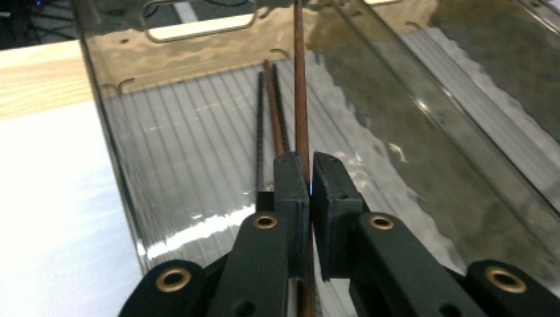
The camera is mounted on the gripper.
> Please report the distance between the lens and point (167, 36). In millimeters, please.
I'd say 210 millimeters.
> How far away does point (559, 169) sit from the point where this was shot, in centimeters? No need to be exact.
Approximately 25 centimeters.
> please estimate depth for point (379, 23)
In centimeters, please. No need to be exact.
19 centimeters from the camera.
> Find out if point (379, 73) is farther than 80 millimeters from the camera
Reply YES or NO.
YES
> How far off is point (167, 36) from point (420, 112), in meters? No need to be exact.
Just about 0.18 meters.
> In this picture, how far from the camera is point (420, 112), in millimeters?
I'd estimate 170 millimeters.
